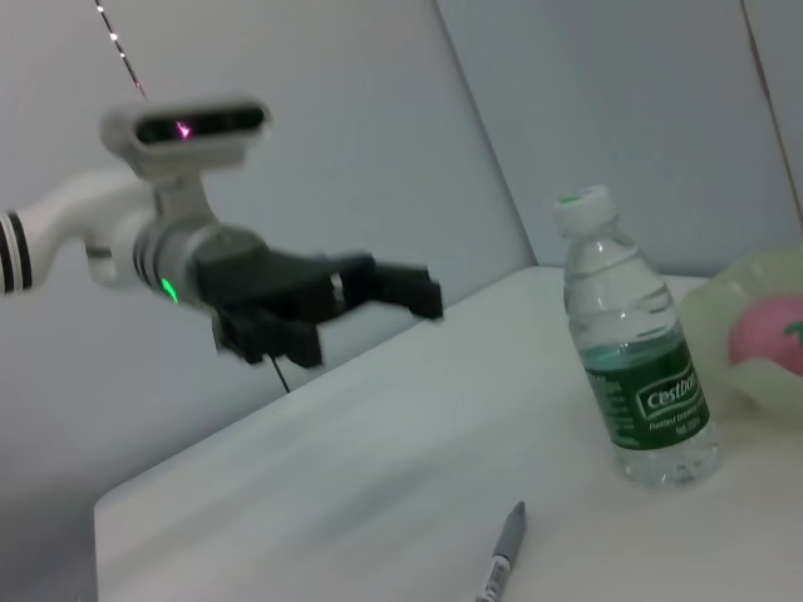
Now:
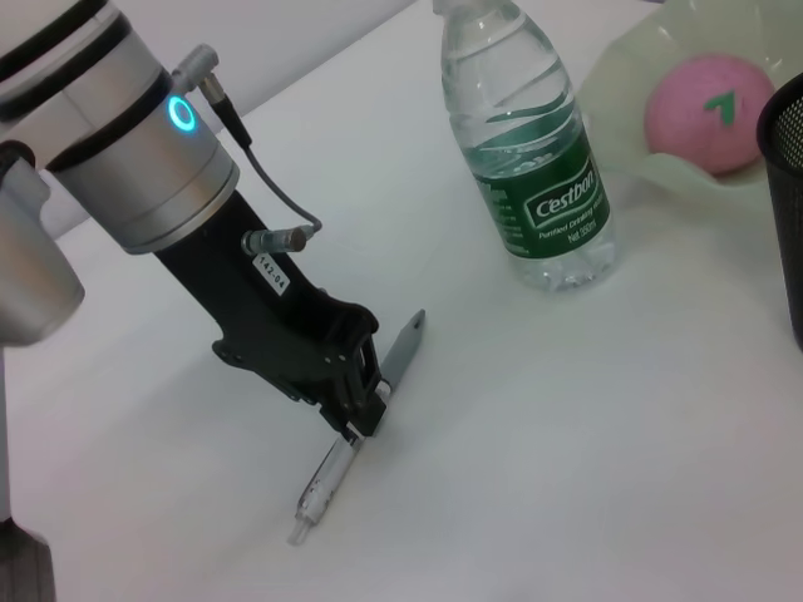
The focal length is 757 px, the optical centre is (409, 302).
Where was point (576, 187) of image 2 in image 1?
[682, 383]
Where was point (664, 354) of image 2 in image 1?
[778, 534]
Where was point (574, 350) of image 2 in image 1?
[689, 534]
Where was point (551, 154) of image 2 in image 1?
[660, 351]
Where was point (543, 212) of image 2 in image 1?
[654, 403]
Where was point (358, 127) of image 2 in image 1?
[451, 368]
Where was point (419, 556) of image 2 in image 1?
out of view
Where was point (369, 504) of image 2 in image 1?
out of view
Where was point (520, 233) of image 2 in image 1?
[631, 424]
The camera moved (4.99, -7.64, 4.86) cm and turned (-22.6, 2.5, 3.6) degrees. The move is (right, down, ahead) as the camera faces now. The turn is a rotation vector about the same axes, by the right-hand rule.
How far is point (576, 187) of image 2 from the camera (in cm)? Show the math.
Same point in image 1: (682, 383)
Lens distortion: small
Corrected for the turn = (682, 383) rotated by (22.6, -2.5, -3.6) degrees = (650, 62)
Parallax in y = 62 - 187 = -125 px
Pixels from centre = 62 - 302 = -240 px
Depth = (focal length × move down - pixels from centre × move ahead) / parallax = (757 × (-7.64) - (-240) × 4.86) / (-125) = (-5783.48 - (-1166.4)) / (-125) = -4617.08 / (-125) = 36.9 cm
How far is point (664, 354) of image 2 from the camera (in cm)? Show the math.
Same point in image 1: (778, 534)
Lens distortion: small
Corrected for the turn = (778, 534) rotated by (22.6, -2.5, -3.6) degrees = (730, 206)
Parallax in y = 206 - 354 = -148 px
Pixels from centre = 206 - 302 = -96 px
Depth = (focal length × move down - pixels from centre × move ahead) / parallax = (757 × (-7.64) - (-96) × 4.86) / (-148) = (-5783.48 - (-466.56)) / (-148) = -5316.92 / (-148) = 35.9 cm
